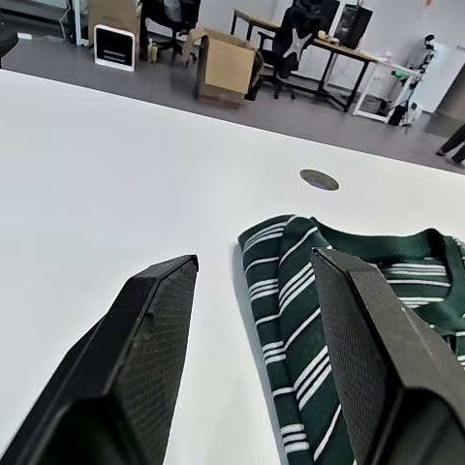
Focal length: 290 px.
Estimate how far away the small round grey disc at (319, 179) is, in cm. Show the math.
Physical size ≈ 5.7 cm
Edges: (301, 173), (338, 186)
Size in the image = sqrt((338 - 301)^2 + (186 - 173)^2) = 39 px
Distance = focal length * physical size / size in the image = 290 * 5.7 / 39 = 42.4 cm
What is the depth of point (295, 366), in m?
0.172
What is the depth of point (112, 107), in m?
0.399
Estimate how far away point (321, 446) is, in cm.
14.7
